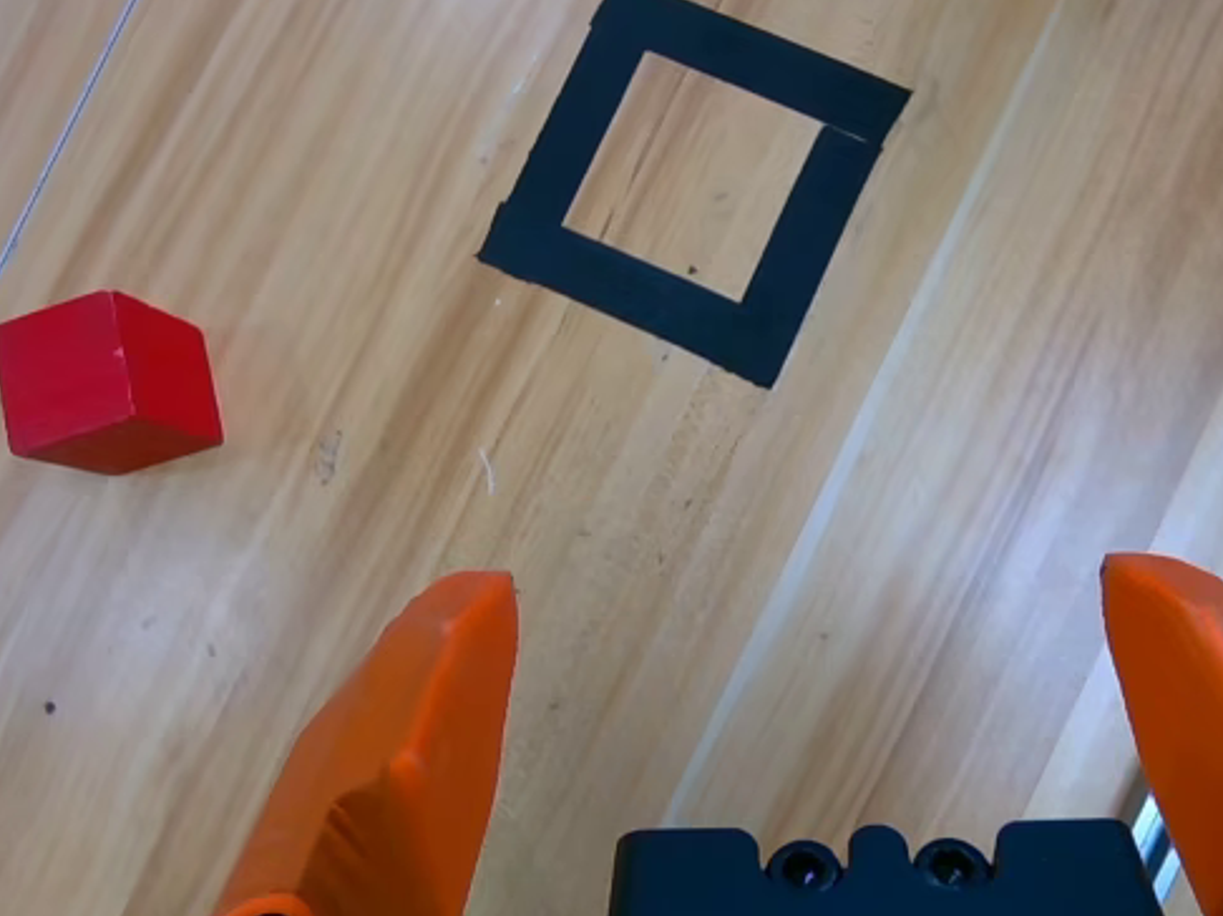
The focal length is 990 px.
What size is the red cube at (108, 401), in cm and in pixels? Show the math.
Physical size ≈ 5.6 cm
Endpoints: (88, 297), (123, 472)
Apparent size = √((123 - 88)² + (472 - 297)²) = 178 px
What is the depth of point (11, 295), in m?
0.329
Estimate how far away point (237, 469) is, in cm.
31.4
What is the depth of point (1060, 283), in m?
0.290
